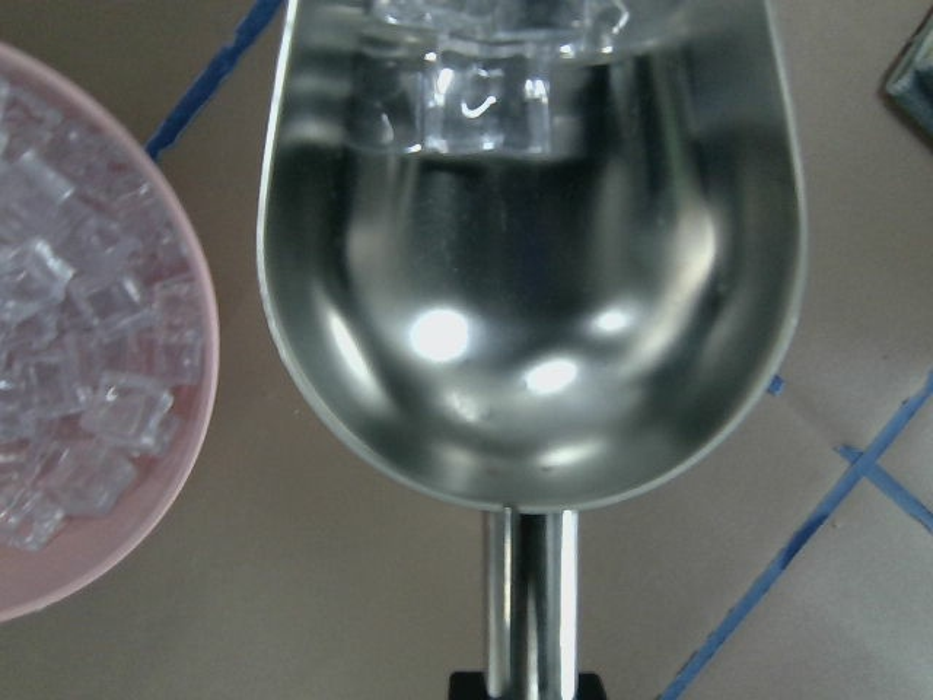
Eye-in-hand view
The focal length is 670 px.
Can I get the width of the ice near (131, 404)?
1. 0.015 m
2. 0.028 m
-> 2
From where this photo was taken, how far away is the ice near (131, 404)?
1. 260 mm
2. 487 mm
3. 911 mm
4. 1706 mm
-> 1
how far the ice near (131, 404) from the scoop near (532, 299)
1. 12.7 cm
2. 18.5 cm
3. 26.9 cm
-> 2
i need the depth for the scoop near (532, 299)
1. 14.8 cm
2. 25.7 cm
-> 1
